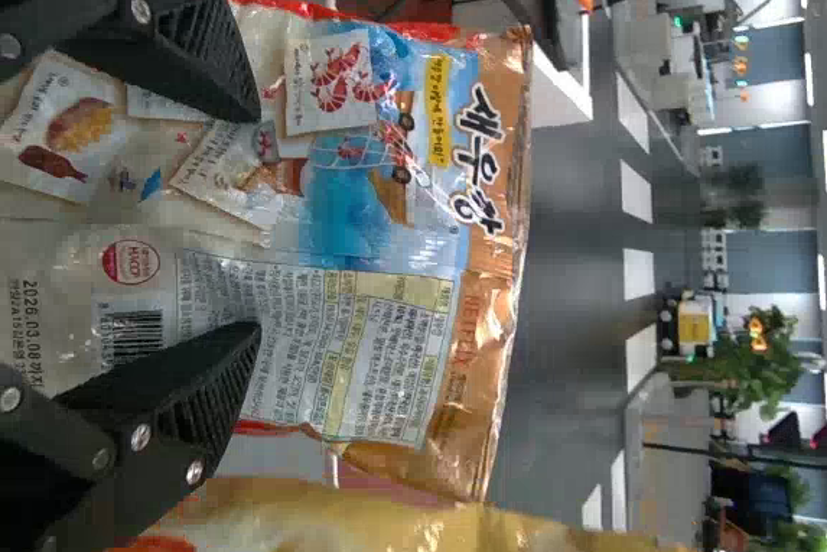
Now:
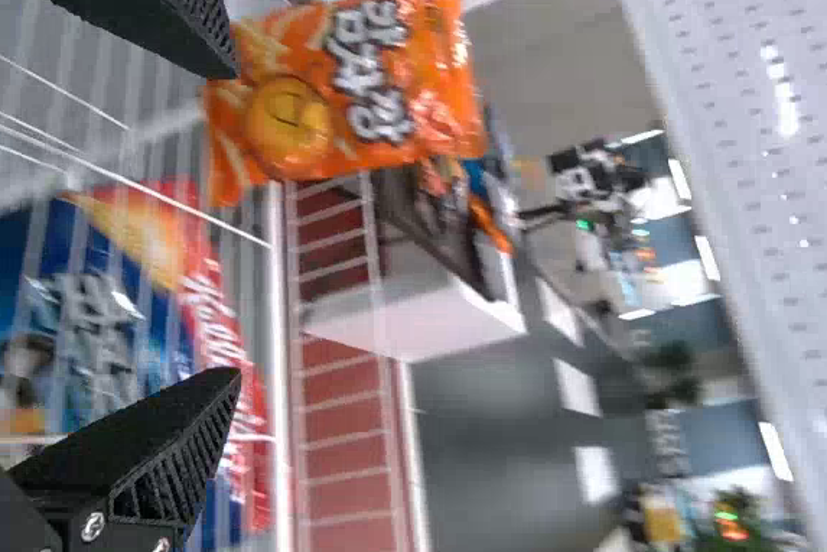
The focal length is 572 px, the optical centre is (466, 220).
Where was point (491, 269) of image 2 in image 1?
[565, 24]
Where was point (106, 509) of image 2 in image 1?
on the gripper
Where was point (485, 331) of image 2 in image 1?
[555, 112]
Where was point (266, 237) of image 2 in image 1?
out of view
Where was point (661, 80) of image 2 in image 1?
out of view
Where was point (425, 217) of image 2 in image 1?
out of view
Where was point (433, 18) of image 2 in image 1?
out of view
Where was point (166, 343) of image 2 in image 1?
out of view
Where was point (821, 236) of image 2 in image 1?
out of view
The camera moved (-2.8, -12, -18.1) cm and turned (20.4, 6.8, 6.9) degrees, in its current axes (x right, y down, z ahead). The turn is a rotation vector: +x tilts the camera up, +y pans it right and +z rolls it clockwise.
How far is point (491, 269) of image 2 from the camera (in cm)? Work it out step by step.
Same point in image 1: (565, 24)
Lens distortion: small
With the camera's turn undone = (565, 24) rotated by (-20.4, -6.8, -6.9) degrees = (481, 230)
Disparity in y = 230 - 269 = -39 px
Pixels from centre = 230 - 220 = 10 px
Depth = (focal length * move down - pixels from centre * move ahead) / disparity = (572 * (-12) - 10 * (-18.1)) / (-39) = (-6864 - (-181)) / (-39) = -6683 / (-39) = 171.4 cm
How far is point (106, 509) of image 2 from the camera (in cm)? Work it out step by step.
Same point in image 1: it moves with the camera, so can't triangulate
Estimated depth ≈ 9.9 cm
